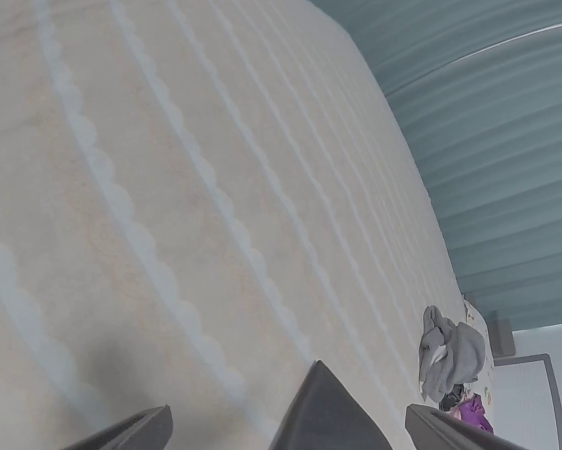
Along the camera's viewing axis, the spot at pixel x=356, y=336 is 286 mm out.
The actual distance between the spot at pixel x=356, y=336 and the spot at pixel x=449, y=175 is close to 1422 mm.
The camera sees the spot at pixel x=302, y=66 at a depth of 456 mm.
Measured from the camera, the spot at pixel x=203, y=357 is 150 mm away.
The z-distance from the camera to the spot at pixel x=90, y=329 is 111 mm.
Seen from the camera, the spot at pixel x=462, y=71 lies at a depth of 1140 mm.
The spot at pixel x=302, y=66 and the spot at pixel x=203, y=357 sit about 493 mm from each other.
